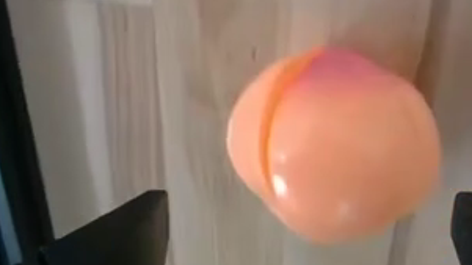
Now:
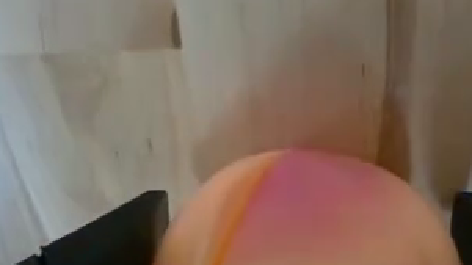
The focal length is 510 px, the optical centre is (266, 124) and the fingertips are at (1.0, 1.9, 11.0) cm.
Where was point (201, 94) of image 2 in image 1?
[301, 23]
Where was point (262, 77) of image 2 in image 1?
[343, 15]
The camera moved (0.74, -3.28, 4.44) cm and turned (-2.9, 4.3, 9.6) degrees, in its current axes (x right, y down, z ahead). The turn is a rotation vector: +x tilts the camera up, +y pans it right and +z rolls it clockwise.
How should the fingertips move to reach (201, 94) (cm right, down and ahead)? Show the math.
In image 1: (301, 23)
Lens distortion: small
With the camera's turn undone = (301, 23) rotated by (2.9, -4.3, -9.6) degrees = (243, -5)
Shift in y = -5 - 94 = -99 px
Pixels from centre = -5 - 124 = -129 px
Depth = (focal length × move down - pixels from centre × move ahead) / shift = (510 × (-3.28) - (-129) × 4.44) / (-99) = (-1672.8 - (-572.76)) / (-99) = -1100.04 / (-99) = 11.1 cm
Right of the camera = (x - centre x) × depth / focal length = (201 - 266) × 11.1 / 510 = -1.4 cm
Down from the camera = (y - centre y) × depth / focal length = (94 - 124) × 11.1 / 510 = -0.7 cm
From the fingertips = (right, down, depth) - fingertips = (-1.4, -0.7, 11.1) - (1.0, 1.9, 11.0) = (-2.4, -2.6, 0.1) cm
Between the fingers? no
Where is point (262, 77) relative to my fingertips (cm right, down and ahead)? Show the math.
In image 1: (343, 15)
Lens distortion: small
With the camera's turn undone = (343, 15) rotated by (2.9, -4.3, -9.6) degrees = (284, -20)
Shift in y = -20 - 77 = -97 px
Pixels from centre = -20 - 124 = -144 px
Depth = (focal length × move down - pixels from centre × move ahead) / shift = (510 × (-3.28) - (-144) × 4.44) / (-97) = (-1672.8 - (-639.36)) / (-97) = -1033.44 / (-97) = 10.7 cm
Right of the camera = (x - centre x) × depth / focal length = (262 - 266) × 10.7 / 510 = -0.1 cm
Down from the camera = (y - centre y) × depth / focal length = (77 - 124) × 10.7 / 510 = -1.0 cm
From the fingertips = (right, down, depth) - fingertips = (-0.1, -1.0, 10.7) - (1.0, 1.9, 11.0) = (-1.1, -2.9, -0.3) cm
Between the fingers? no
